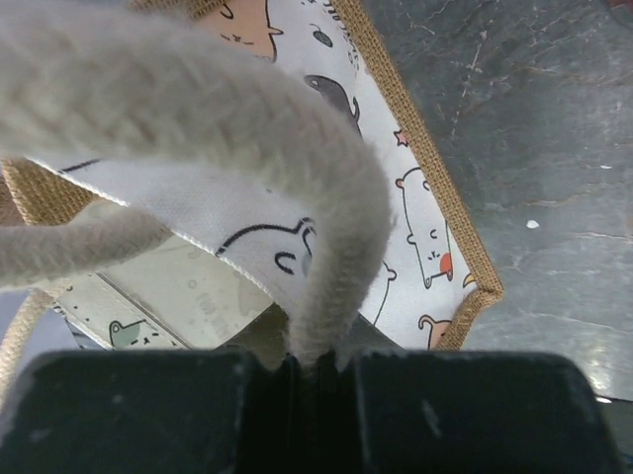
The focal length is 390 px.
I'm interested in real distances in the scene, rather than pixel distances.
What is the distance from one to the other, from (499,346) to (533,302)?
5.2 cm

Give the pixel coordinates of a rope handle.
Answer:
[199, 118]

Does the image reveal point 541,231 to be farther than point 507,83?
Yes

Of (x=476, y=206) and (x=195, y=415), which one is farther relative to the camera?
(x=476, y=206)

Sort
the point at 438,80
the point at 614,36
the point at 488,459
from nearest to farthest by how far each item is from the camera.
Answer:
the point at 488,459, the point at 614,36, the point at 438,80

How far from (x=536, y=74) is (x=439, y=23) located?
0.222 feet

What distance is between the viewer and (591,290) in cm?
27.2

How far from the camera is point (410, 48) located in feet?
0.840

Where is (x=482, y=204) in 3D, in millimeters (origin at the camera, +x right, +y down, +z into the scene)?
(120, -24, 279)

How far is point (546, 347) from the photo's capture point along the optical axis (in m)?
0.305

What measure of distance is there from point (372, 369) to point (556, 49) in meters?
0.262

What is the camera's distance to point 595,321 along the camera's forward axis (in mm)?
280

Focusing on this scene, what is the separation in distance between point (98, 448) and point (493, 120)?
0.277 meters

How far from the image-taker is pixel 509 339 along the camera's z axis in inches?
12.46

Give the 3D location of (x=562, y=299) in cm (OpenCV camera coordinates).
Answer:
(18.2, 4.6, 28.4)

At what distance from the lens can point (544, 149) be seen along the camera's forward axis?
0.812 ft

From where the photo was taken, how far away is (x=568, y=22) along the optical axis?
0.216 m

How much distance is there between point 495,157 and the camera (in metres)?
0.262
